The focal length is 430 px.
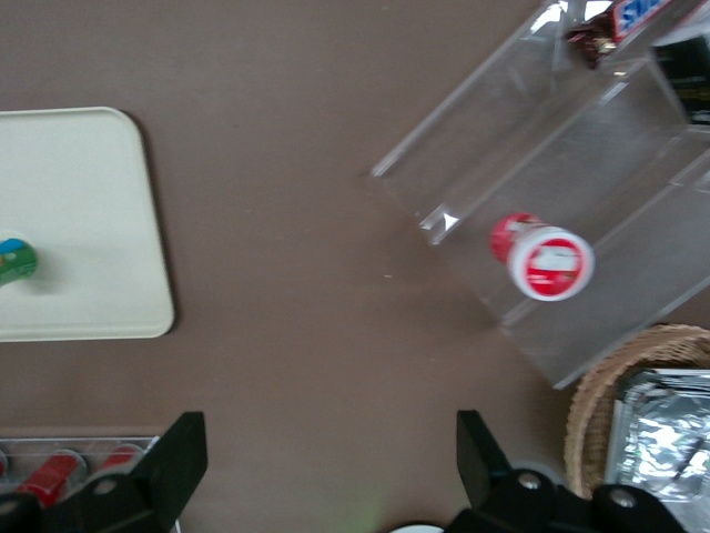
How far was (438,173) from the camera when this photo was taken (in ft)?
1.518

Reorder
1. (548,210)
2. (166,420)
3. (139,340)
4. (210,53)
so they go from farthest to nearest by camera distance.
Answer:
(166,420), (139,340), (548,210), (210,53)

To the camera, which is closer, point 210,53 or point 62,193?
point 210,53

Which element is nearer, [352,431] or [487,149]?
[487,149]

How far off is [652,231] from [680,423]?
224 millimetres

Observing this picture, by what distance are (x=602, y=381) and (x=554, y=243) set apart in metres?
0.254

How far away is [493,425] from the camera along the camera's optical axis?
1.830ft

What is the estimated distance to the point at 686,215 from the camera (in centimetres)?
45.8

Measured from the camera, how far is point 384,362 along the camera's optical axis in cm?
53.5

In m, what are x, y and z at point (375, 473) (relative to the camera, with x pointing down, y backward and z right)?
(0.284, -0.586, 0.021)

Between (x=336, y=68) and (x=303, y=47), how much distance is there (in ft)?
0.128

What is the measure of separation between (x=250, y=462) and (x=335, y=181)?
0.401 meters

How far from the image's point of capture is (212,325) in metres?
0.526

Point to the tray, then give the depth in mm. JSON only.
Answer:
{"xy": [78, 223], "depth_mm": 490}

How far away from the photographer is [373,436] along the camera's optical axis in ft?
1.866

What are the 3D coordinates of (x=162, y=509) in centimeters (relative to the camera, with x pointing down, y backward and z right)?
(6.2, -10.8, -5.0)

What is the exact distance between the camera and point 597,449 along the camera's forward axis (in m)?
0.507

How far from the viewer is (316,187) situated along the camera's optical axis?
472 millimetres
